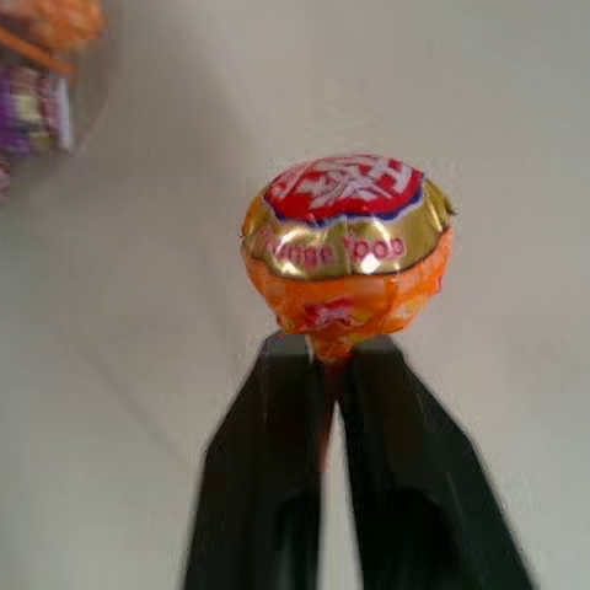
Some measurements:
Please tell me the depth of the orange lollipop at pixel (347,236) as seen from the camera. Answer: 2.9 in
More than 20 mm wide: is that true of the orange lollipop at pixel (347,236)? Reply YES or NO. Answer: YES
